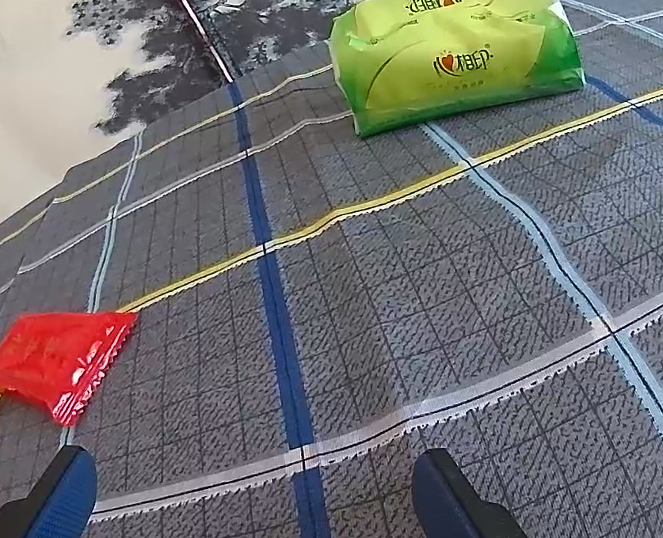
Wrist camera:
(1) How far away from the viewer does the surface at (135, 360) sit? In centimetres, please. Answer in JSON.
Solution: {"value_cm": 19.8}
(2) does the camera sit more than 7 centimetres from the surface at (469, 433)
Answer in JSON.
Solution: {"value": true}
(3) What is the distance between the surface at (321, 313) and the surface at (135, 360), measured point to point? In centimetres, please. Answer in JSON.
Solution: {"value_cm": 8.7}
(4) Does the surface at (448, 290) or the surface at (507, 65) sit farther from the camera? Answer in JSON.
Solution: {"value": "surface at (507, 65)"}
